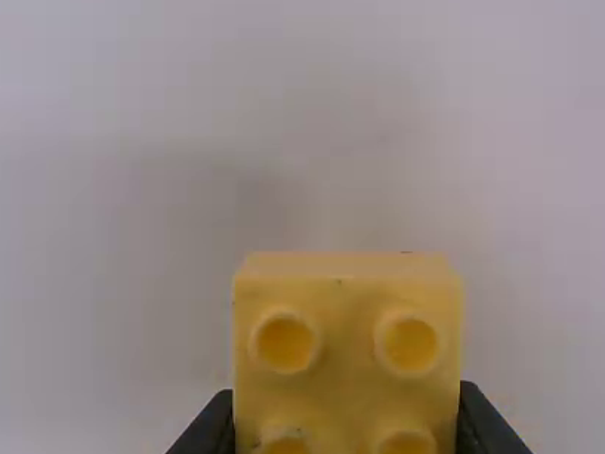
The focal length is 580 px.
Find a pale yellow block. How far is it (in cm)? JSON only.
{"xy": [348, 337], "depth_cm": 8.0}
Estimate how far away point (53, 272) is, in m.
0.127
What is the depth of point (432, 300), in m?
0.080
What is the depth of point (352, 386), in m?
0.081
